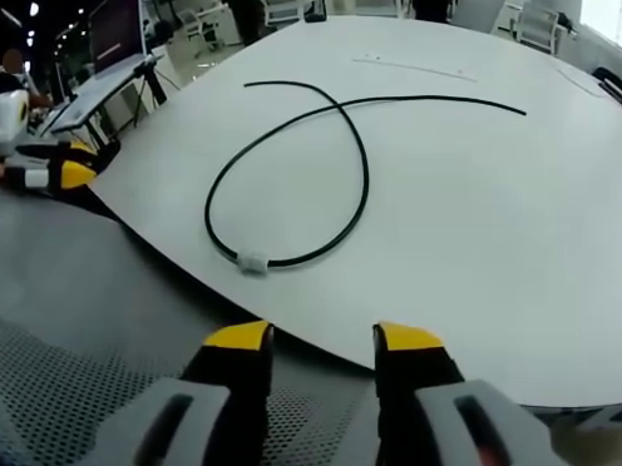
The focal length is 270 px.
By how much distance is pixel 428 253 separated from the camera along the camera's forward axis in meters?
0.238

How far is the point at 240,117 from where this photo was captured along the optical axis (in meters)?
0.442

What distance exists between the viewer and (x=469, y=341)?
184 mm

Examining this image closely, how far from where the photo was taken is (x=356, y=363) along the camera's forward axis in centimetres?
19.8

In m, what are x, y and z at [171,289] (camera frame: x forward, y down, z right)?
(0.263, 0.066, -0.156)

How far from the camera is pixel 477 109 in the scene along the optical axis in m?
0.357

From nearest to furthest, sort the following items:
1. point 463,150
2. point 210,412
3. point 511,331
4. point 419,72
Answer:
point 210,412 → point 511,331 → point 463,150 → point 419,72

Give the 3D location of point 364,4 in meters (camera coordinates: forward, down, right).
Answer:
(1.671, -2.037, 0.448)

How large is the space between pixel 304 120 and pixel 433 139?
0.203 meters

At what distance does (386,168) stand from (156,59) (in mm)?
619

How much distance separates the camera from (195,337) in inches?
8.87

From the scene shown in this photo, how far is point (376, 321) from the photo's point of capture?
214 millimetres

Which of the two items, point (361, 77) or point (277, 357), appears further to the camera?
point (361, 77)

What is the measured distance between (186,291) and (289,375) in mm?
144

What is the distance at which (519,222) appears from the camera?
0.762 ft

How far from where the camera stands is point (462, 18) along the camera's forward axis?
0.955 m

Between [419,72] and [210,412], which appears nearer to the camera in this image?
[210,412]

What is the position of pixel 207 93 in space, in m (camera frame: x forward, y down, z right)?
(0.551, -0.337, -0.261)

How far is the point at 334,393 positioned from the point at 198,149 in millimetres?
406

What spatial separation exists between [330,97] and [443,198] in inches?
11.09

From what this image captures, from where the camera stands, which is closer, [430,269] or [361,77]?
[430,269]

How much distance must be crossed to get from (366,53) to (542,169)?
0.506m

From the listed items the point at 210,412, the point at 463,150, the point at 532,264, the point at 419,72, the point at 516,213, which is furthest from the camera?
the point at 419,72
